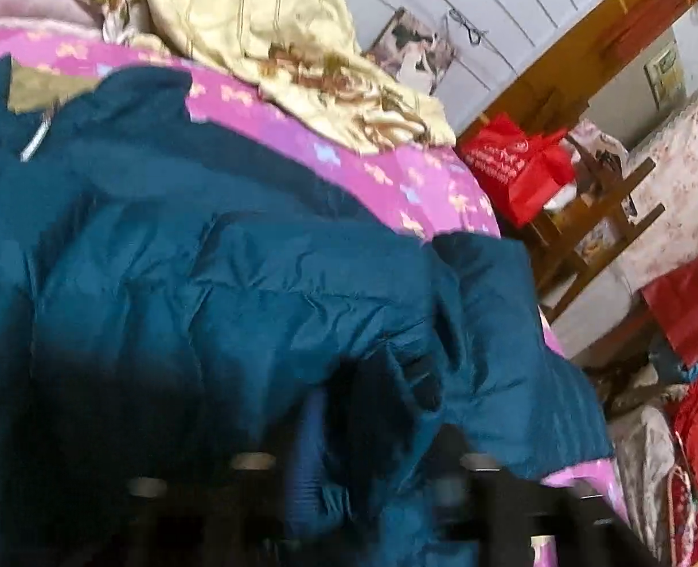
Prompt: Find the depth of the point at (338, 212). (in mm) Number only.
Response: 263

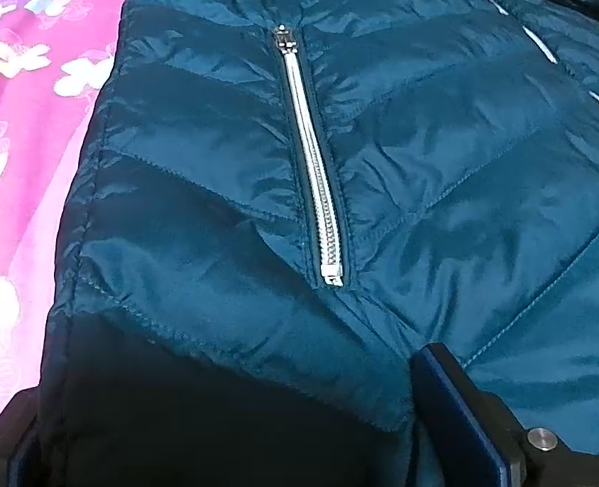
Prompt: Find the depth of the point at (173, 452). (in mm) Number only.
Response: 85

